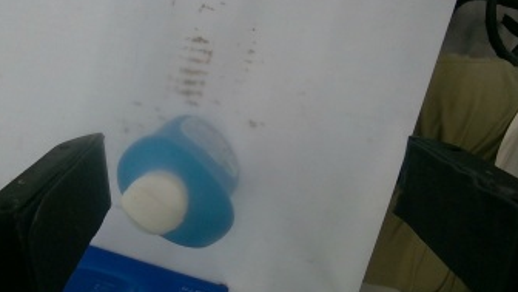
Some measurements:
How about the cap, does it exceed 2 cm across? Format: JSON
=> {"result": true}
